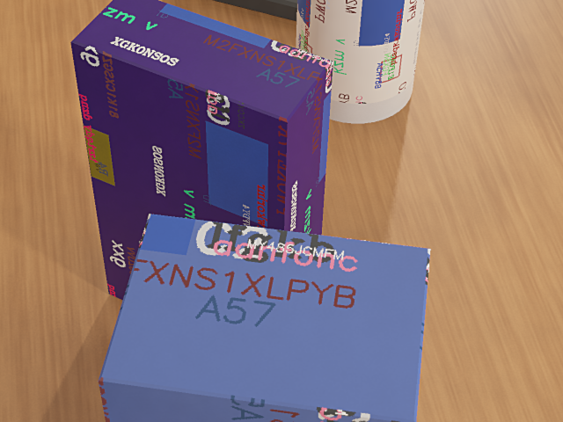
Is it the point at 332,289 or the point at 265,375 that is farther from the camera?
the point at 332,289

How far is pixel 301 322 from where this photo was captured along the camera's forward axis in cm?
34.2

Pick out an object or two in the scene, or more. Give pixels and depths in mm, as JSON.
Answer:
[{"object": "box", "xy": [197, 126], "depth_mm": 444}]

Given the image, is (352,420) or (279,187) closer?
(352,420)

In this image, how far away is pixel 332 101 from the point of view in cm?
64.0

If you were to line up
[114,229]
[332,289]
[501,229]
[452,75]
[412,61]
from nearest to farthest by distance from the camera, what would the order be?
[332,289] → [114,229] → [501,229] → [412,61] → [452,75]

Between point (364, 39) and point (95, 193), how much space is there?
0.580 ft

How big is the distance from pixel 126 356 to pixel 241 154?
13.1 centimetres

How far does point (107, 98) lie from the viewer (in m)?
0.459

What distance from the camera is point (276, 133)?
1.395 ft

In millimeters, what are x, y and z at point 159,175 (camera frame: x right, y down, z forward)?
(-50, -15, 478)

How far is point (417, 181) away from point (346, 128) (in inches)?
2.14

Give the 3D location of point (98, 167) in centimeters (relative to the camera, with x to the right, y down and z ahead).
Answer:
(-7.9, -1.9, 49.5)

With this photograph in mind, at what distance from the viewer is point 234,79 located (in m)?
0.432

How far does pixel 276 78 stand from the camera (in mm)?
433

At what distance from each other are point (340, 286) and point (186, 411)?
0.198 ft

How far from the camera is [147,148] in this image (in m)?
0.469

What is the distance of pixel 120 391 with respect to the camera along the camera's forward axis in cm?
33.1
